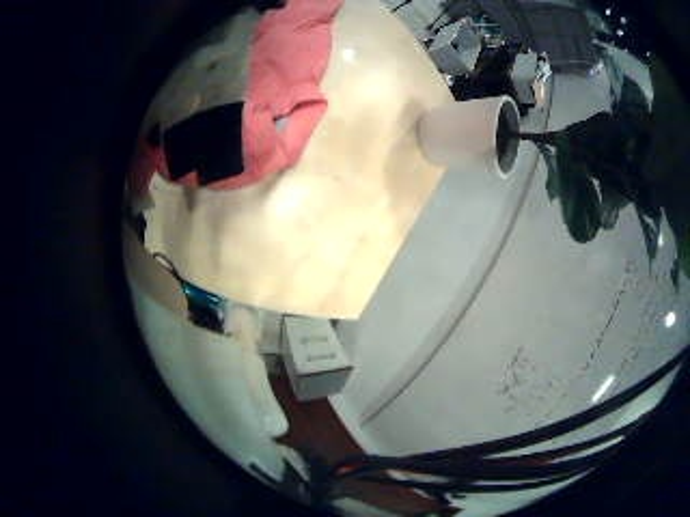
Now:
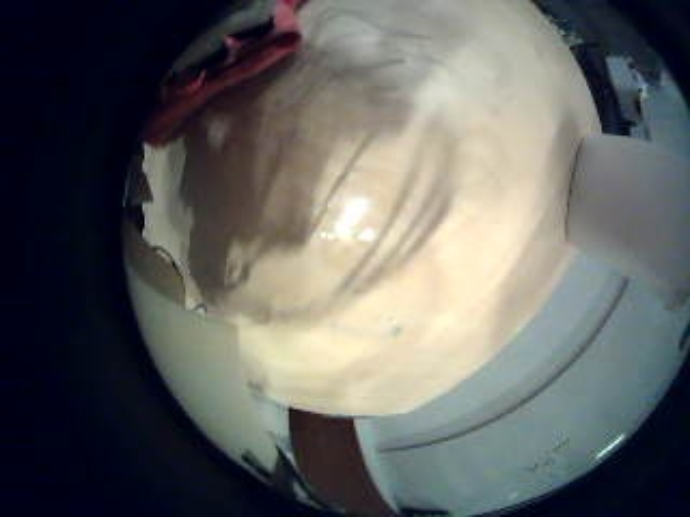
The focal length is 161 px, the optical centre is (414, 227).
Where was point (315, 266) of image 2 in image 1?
[315, 143]
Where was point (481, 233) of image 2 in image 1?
[367, 140]
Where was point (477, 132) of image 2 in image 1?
[364, 109]
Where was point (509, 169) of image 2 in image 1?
[376, 120]
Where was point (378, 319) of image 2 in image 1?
[331, 170]
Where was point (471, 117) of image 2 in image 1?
[362, 105]
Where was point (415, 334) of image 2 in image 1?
[346, 184]
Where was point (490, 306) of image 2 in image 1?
[380, 180]
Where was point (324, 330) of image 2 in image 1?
[310, 174]
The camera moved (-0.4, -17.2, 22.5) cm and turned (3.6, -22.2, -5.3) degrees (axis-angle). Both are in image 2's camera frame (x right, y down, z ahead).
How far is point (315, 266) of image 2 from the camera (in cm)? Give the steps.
Match in image 1: (315, 143)
Lens distortion: too large to triangulate
Depth by eye ≈ 8.1 cm
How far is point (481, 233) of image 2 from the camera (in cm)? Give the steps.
Match in image 1: (367, 140)
Lens distortion: too large to triangulate
Depth by eye ≈ 11.0 cm
